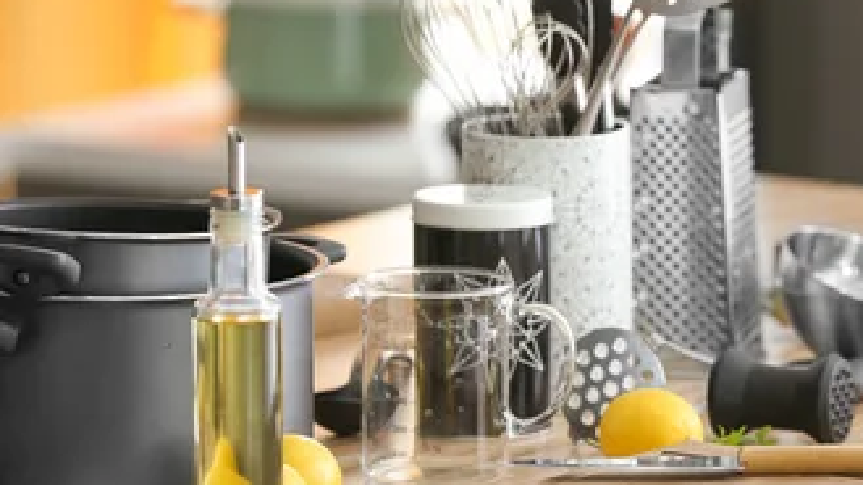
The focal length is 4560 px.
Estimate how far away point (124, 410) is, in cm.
271.2
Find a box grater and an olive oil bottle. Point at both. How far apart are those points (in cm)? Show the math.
Box grater: at (696, 192), depth ~ 316.3 cm
Olive oil bottle: at (240, 394), depth ~ 259.5 cm
Gap in the image plane ~ 27.6 cm
Depth gap = 316.3 - 259.5 = 56.8 cm
Distance = sqrt(gap in the image plane**2 + depth gap**2) = sqrt(27.6**2 + 56.8**2) = 63.2 cm
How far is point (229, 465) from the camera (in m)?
2.597
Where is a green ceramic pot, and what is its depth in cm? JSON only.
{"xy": [308, 40], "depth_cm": 461.3}
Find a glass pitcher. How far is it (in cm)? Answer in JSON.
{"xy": [449, 373], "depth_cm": 283.9}
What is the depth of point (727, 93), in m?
3.171
